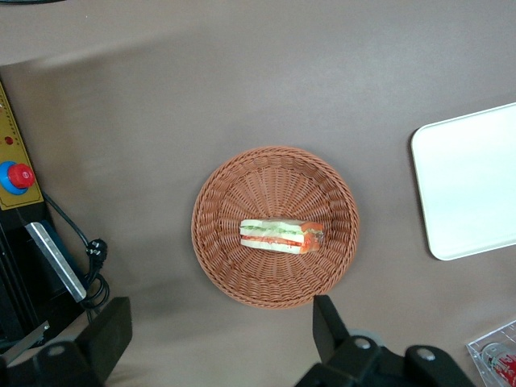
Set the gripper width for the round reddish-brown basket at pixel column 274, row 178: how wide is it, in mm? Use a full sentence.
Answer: In reality, the round reddish-brown basket at pixel column 274, row 178 is 294 millimeters wide.
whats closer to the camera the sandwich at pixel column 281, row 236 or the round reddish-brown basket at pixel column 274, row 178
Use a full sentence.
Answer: Between the round reddish-brown basket at pixel column 274, row 178 and the sandwich at pixel column 281, row 236, the nearer to the camera turns out to be the sandwich.
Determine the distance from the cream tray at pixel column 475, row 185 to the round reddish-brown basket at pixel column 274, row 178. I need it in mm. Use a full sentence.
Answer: Taking depth into account, the cream tray at pixel column 475, row 185 and the round reddish-brown basket at pixel column 274, row 178 are 382 millimeters apart.
